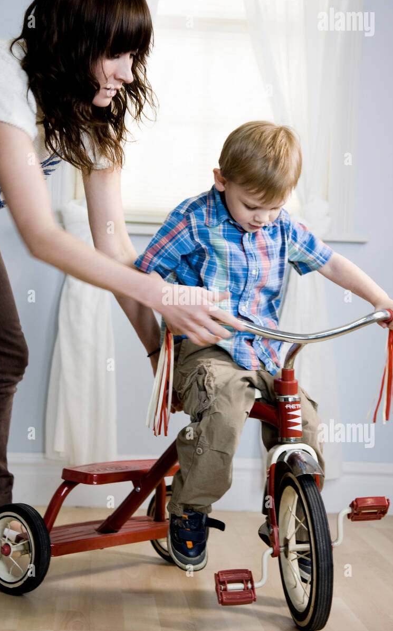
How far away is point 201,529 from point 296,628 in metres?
0.28

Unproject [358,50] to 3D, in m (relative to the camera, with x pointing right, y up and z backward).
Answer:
(0.54, 0.88, -2.37)

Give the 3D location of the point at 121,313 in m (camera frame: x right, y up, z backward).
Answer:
(-0.26, 0.01, -2.39)

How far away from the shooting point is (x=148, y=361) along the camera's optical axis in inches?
94.9

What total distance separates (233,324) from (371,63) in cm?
164

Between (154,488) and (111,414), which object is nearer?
(154,488)

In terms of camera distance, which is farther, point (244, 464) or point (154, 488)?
point (244, 464)

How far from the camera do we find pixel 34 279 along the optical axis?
92.5 inches

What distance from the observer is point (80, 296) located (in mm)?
2306

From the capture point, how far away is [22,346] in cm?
179

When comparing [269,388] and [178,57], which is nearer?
[269,388]

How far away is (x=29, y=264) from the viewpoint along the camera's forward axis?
7.69 ft

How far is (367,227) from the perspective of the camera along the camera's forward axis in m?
2.43

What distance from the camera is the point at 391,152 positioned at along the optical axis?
7.94 feet

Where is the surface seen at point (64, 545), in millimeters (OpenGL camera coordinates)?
(-294, -510, -1563)

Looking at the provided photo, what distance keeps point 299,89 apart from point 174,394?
127 centimetres

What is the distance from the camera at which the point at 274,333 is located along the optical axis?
1.25 meters

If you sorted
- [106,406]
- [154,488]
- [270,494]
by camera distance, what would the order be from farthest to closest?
[106,406] → [154,488] → [270,494]

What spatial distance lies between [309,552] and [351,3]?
5.94 ft

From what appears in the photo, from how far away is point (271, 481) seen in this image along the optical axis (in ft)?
4.64

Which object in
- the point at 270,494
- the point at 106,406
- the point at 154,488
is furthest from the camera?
the point at 106,406

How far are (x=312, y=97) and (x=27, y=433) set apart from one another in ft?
4.85

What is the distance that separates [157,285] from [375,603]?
3.40 ft
